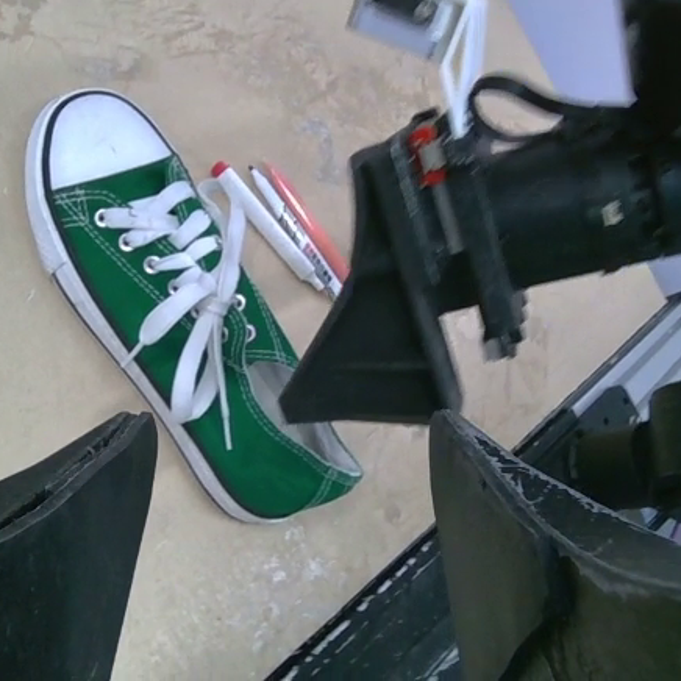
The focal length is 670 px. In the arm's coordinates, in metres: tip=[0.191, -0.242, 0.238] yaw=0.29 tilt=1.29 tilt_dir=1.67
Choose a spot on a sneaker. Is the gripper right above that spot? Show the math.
Sneaker: pixel (138, 255)
Going straight down, the gripper lands at: (54, 520)
Gap right in the image ~ 0.013 m
Gap up in the image ~ 0.128 m
Image right, in the arm's axes = (cos(yaw), sin(yaw)) = (cos(0.29), sin(0.29)) = (0.958, 0.286)
Image up, in the arm's axes = (-sin(yaw), cos(yaw)) = (-0.286, 0.958)
Move = gap right * image right + gap up * image up = 0.013 * (0.958, 0.286) + 0.128 * (-0.286, 0.958) = (-0.024, 0.126) m
Goal = tip + move = (0.191, -0.242) + (-0.024, 0.126) = (0.167, -0.116) m
Length of the move = sqrt((-0.024)**2 + 0.126**2) = 0.128 m
Lined up (within 0.02 m)? 0.128 >= 0.02, so no
